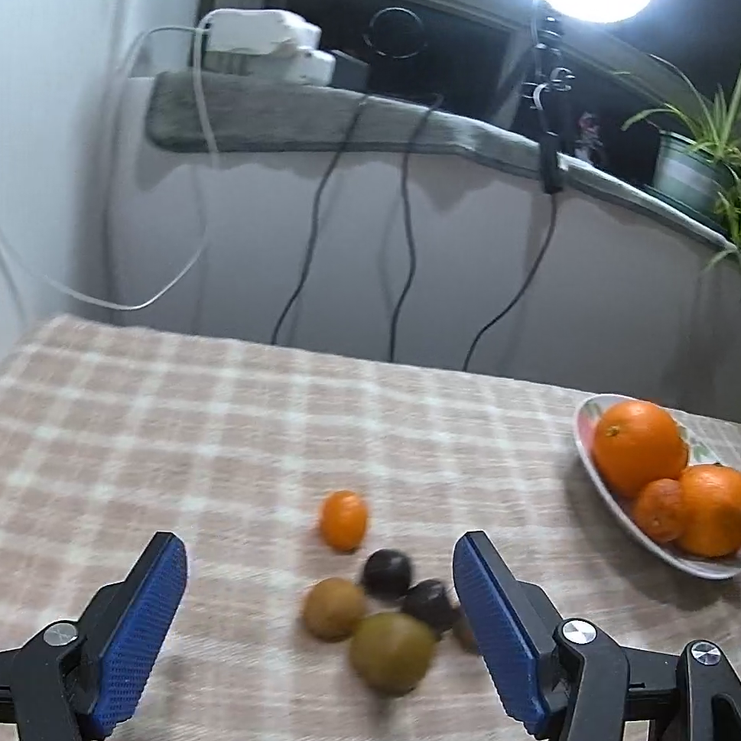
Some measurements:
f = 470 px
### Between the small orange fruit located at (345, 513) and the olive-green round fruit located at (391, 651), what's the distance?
7.5 centimeters

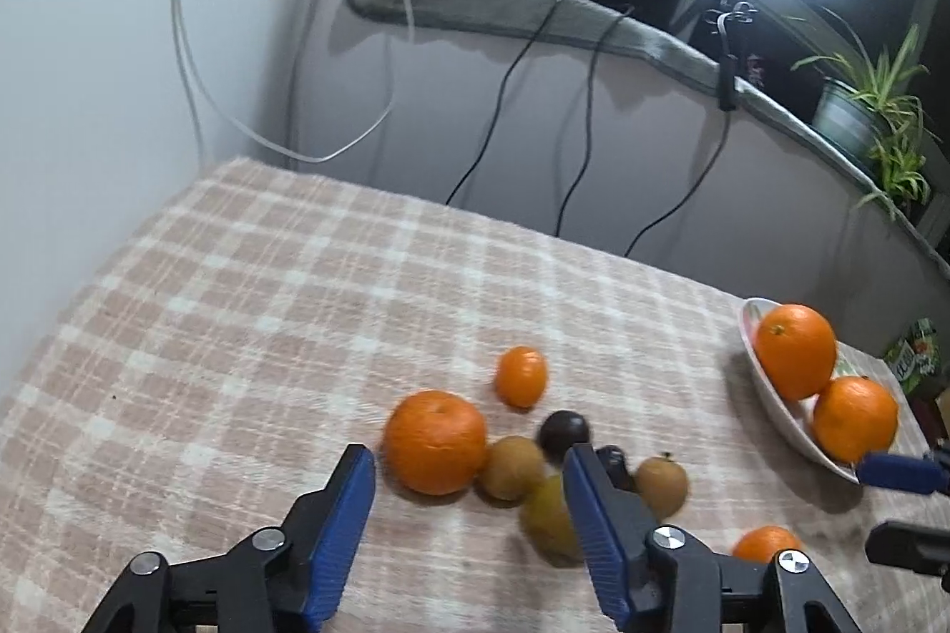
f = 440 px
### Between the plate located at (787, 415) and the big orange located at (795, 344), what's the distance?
5.1 centimeters

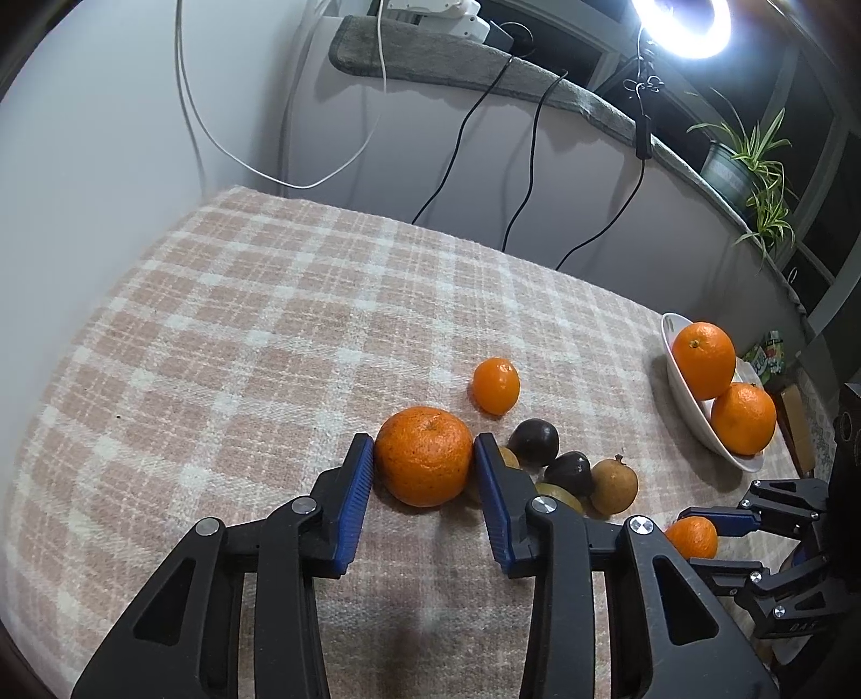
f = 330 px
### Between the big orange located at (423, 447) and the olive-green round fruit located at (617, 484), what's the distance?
10.0 centimeters

